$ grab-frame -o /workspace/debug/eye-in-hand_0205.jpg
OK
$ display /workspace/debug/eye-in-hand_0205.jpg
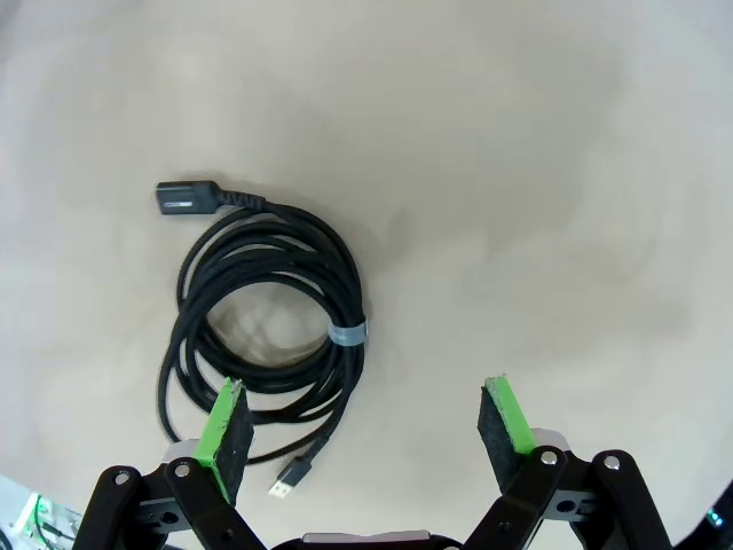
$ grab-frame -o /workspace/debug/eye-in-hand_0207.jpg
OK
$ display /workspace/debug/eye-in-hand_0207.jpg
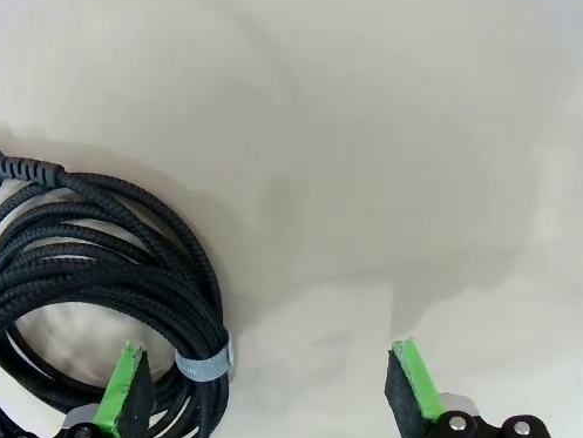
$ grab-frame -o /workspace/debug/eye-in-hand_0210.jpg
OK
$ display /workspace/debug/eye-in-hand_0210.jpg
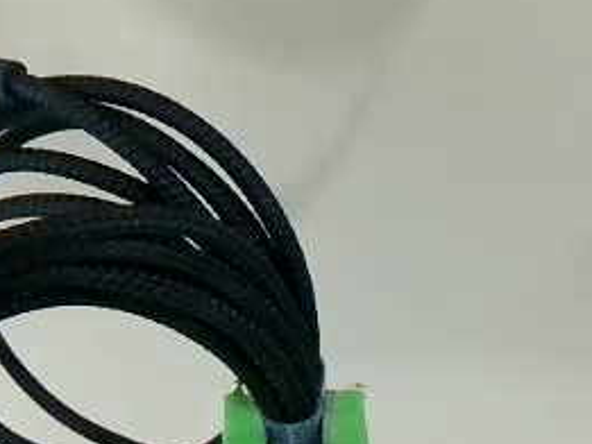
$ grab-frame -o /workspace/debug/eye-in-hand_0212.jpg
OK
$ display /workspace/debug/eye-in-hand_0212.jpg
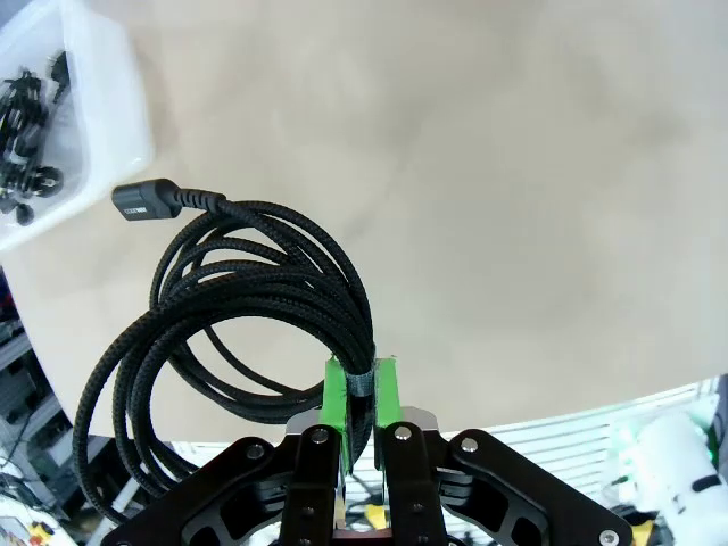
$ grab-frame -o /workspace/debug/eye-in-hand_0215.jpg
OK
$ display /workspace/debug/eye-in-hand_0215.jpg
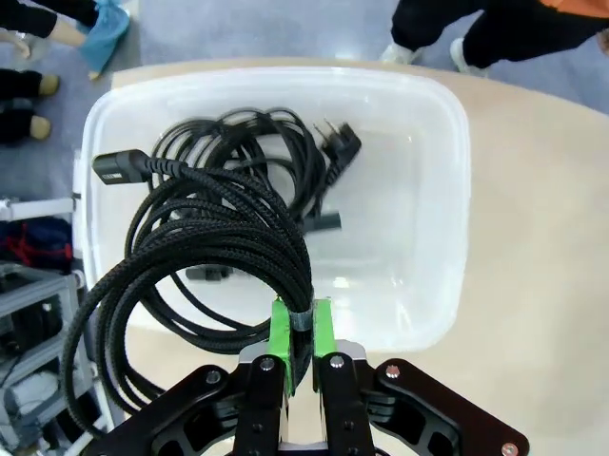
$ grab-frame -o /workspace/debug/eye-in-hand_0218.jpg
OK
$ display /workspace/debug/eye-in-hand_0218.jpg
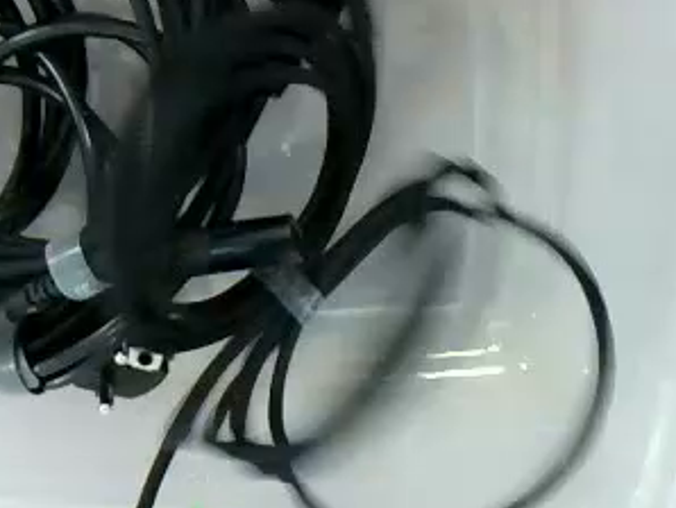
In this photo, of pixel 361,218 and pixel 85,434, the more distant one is pixel 85,434.
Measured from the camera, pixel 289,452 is 31 centimetres away.
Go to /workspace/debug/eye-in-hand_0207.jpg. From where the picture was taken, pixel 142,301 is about 12 centimetres away.
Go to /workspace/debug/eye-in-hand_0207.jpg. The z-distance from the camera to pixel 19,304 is 10 centimetres.
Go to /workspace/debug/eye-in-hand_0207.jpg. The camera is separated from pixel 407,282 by 15 centimetres.
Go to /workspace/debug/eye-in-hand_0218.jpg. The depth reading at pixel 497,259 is 28 centimetres.
